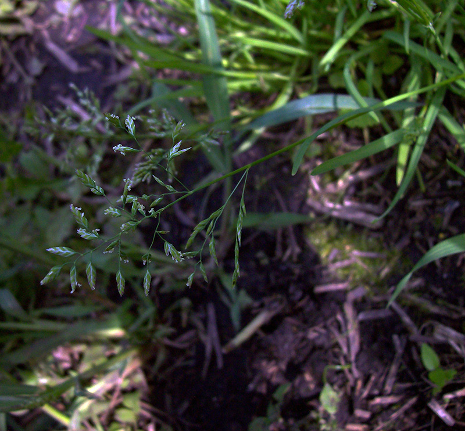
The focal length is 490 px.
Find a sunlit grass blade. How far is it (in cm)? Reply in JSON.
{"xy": [418, 147], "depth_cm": 9.7}
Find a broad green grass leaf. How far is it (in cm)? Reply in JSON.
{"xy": [308, 108], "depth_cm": 10.6}
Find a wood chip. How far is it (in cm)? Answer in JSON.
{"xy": [385, 401], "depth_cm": 10.9}
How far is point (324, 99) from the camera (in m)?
0.104
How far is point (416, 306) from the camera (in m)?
0.111
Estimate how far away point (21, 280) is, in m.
0.143
